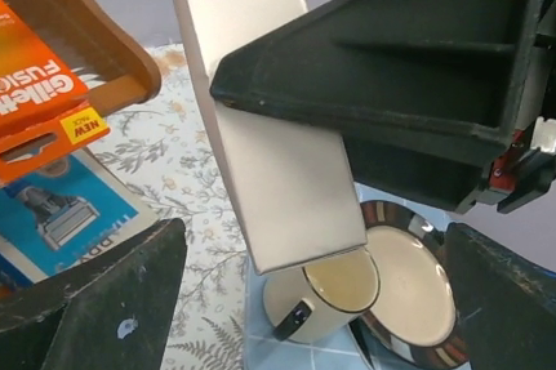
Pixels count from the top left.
Question: Sideways bump of the orange pack at pixel (3, 108) with the gripper: leading edge is left or right, camera view?
Options: right | left
Answer: left

Question: Would the orange pack at pixel (3, 108) appear on the right or left if this photo were shown mirrored?
Options: right | left
Answer: right

